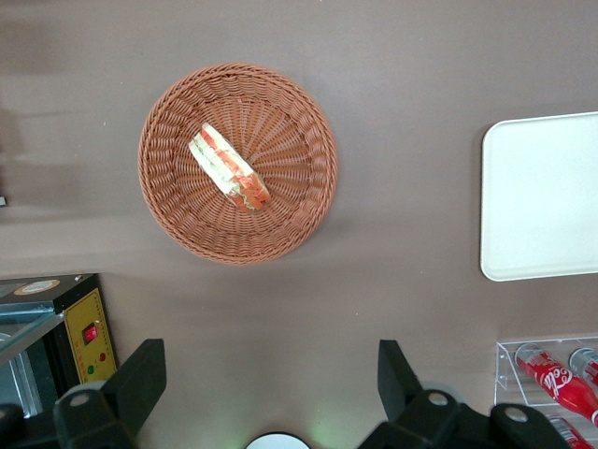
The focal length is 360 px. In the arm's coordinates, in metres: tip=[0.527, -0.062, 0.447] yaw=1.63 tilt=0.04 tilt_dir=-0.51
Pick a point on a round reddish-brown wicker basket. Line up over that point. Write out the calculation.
Round reddish-brown wicker basket: pixel (308, 210)
Where the gripper would land: (298, 208)
Error right in the picture ~ 0.016 m
Error up in the picture ~ -0.001 m
Picture right, in the arm's axes = (cos(yaw), sin(yaw)) = (cos(1.63), sin(1.63)) = (-0.059, 0.998)
Picture up, in the arm's axes = (-sin(yaw), cos(yaw)) = (-0.998, -0.059)
Move = error right * picture right + error up * picture up = 0.016 * (-0.059, 0.998) + (-0.001) * (-0.998, -0.059) = (0.000, 0.016) m
Goal = tip + move = (0.527, -0.062) + (0.000, 0.016) = (0.527, -0.046) m
Length of the move = sqrt(0.000**2 + 0.016**2) = 0.016 m
Lined up before moving (within 0.02 m)? 0.016 < 0.02, so yes
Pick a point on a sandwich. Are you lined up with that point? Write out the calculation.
Sandwich: pixel (228, 167)
Where the gripper would land: (298, 208)
Error right in the picture ~ -0.089 m
Error up in the picture ~ 0.068 m
Picture right, in the arm's axes = (cos(yaw), sin(yaw)) = (cos(1.63), sin(1.63)) = (-0.059, 0.998)
Picture up, in the arm's axes = (-sin(yaw), cos(yaw)) = (-0.998, -0.059)
Move = error right * picture right + error up * picture up = -0.089 * (-0.059, 0.998) + 0.068 * (-0.998, -0.059) = (-0.063, -0.093) m
Goal = tip + move = (0.527, -0.062) + (-0.063, -0.093) = (0.464, -0.155) m
Length of the move = sqrt((-0.063)**2 + (-0.093)**2) = 0.112 m
Lined up (within 0.02 m)? 0.112 >= 0.02, so no
